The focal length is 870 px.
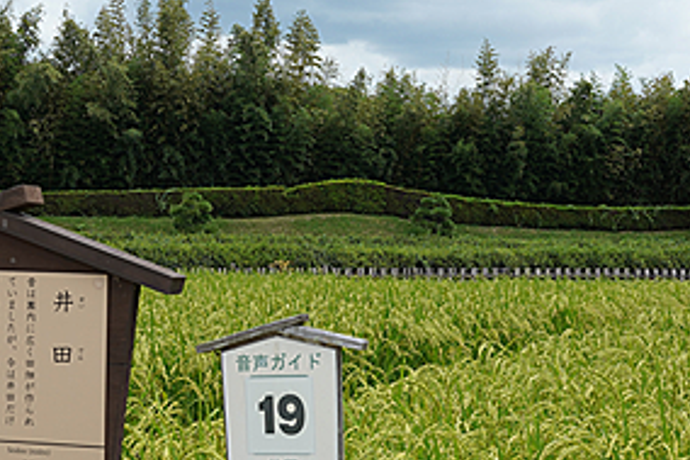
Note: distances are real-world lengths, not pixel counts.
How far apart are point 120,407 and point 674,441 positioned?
204 cm

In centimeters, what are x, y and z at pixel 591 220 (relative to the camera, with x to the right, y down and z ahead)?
(928, -33, 3496)

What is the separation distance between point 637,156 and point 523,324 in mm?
34047

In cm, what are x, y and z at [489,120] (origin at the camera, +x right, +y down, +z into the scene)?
(599, -462, 3835)

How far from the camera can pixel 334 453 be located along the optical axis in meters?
1.74

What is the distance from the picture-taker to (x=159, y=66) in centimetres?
3528

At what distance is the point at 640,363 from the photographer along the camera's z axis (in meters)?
4.69

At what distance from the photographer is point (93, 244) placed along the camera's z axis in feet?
5.24

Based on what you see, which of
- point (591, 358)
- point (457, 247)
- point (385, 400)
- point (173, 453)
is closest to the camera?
point (173, 453)

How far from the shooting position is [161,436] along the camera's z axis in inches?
132

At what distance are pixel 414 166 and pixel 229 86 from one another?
8.64 m

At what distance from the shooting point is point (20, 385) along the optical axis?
1.69 metres

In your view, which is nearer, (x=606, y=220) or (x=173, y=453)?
(x=173, y=453)

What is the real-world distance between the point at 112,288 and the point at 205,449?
4.72 ft

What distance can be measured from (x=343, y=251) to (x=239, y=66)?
59.0ft

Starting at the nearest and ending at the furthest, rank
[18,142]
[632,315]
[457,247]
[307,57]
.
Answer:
[632,315], [457,247], [18,142], [307,57]

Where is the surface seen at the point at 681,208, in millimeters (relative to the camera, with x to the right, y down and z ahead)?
(12884, -797, 36007)

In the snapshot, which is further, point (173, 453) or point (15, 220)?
point (173, 453)

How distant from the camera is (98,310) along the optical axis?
5.45 feet

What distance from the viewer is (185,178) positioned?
35.1m

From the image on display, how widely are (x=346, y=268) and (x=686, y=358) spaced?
50.0ft

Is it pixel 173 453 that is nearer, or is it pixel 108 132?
pixel 173 453

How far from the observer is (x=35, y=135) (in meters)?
34.2
